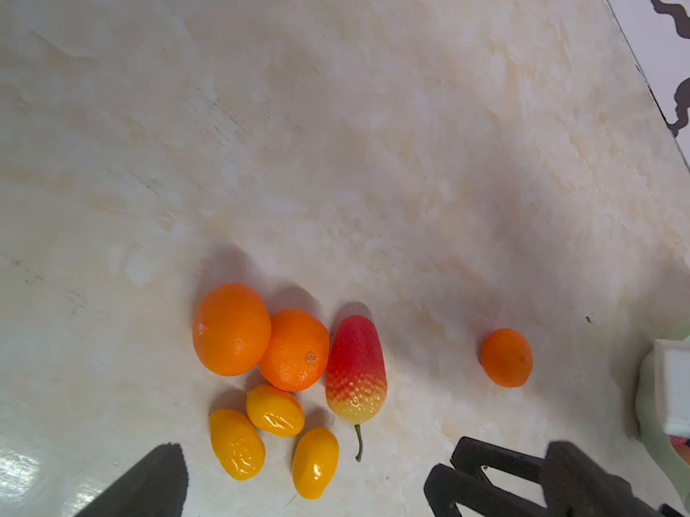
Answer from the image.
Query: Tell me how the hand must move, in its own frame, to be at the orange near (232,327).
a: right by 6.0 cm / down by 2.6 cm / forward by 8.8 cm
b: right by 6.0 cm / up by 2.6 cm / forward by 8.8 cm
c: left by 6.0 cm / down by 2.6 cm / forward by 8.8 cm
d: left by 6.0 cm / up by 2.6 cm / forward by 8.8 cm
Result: c: left by 6.0 cm / down by 2.6 cm / forward by 8.8 cm
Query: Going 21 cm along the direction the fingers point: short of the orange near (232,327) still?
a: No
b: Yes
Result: a: No
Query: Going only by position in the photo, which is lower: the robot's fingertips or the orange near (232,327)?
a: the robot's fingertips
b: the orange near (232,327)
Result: a: the robot's fingertips
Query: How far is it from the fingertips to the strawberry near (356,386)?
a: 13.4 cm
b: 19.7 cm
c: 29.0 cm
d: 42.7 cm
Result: a: 13.4 cm
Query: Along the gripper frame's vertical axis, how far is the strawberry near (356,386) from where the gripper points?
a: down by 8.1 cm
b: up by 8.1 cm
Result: a: down by 8.1 cm
